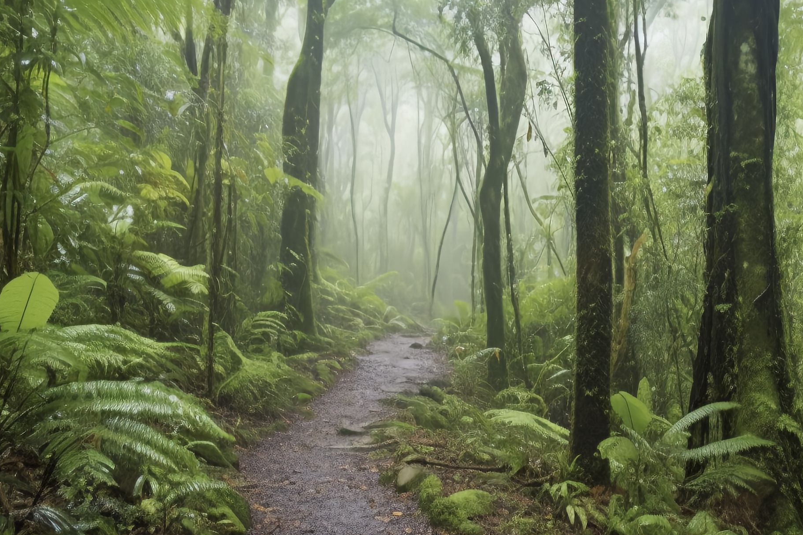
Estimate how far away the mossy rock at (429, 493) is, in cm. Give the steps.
Endpoints: (428, 475), (428, 511)
Real size: about 30.4 cm
Size in the image = 511 - 475 = 36 px
Focal length: about 530 px
Depth = focal length * real size / size in the image = 530 * 30.4 / 36 = 447.6 cm
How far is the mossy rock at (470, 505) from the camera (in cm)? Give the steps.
Endpoints: (449, 501), (489, 493)
Real size: about 32.0 cm
Size in the image = sqrt((489 - 449)^2 + (501 - 493)^2) = 41 px
Depth = focal length * real size / size in the image = 530 * 32.0 / 41 = 413.7 cm
